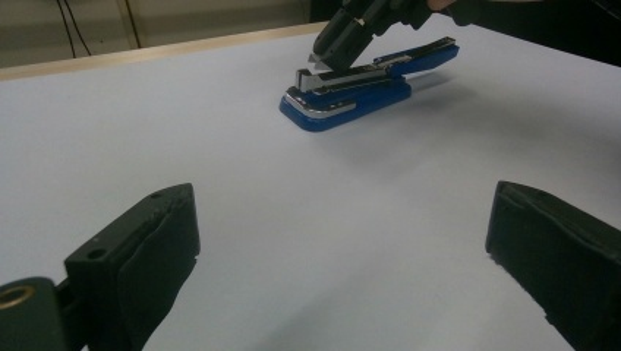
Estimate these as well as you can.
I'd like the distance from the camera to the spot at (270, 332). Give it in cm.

14.0

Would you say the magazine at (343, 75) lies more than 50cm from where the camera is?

No.

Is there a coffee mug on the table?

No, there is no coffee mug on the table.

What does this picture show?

A blue stapler sits on a white tabletop with a dark gripper touching it, while two dark gripper fingers frame the foreground.

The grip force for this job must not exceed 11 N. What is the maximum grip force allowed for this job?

The maximum grip force allowed is 11 N.

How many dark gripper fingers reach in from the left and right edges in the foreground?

Two fingers

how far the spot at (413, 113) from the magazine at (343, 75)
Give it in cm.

7.8

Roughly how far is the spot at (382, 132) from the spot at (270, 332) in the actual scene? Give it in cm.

18.7

